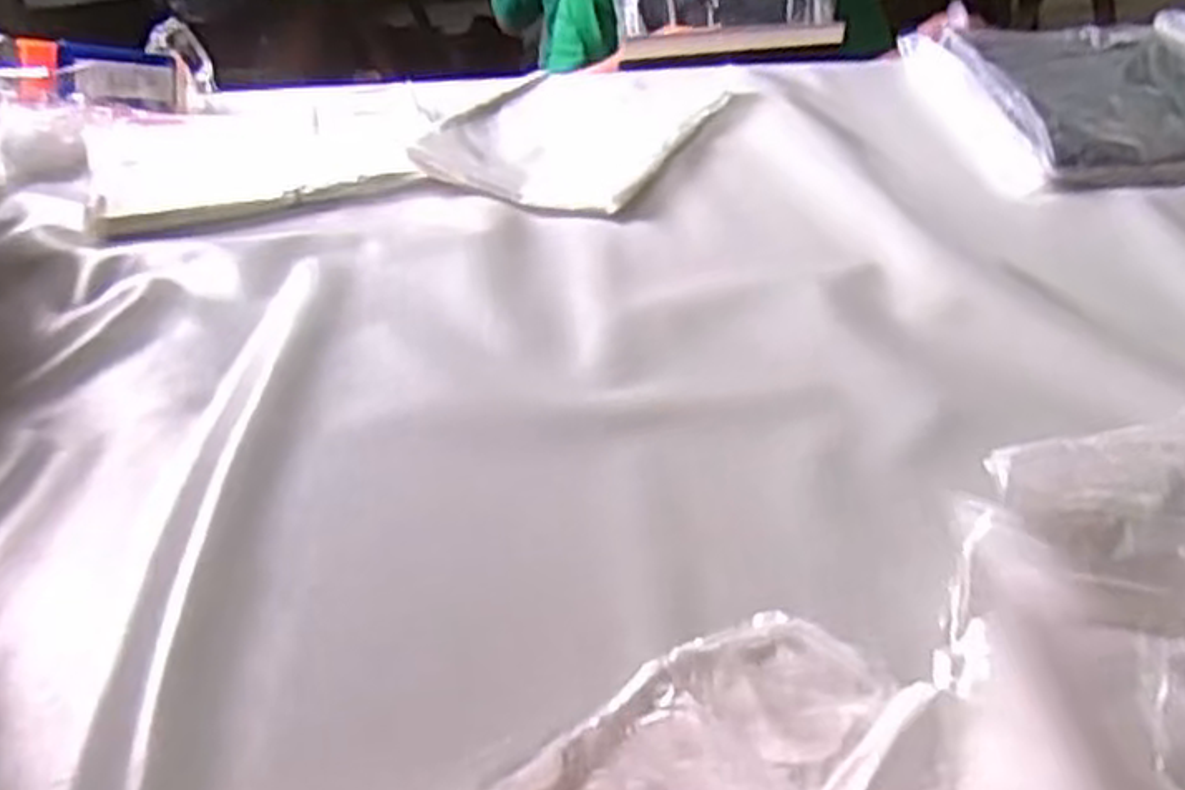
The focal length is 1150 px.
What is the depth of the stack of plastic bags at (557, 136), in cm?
112.5
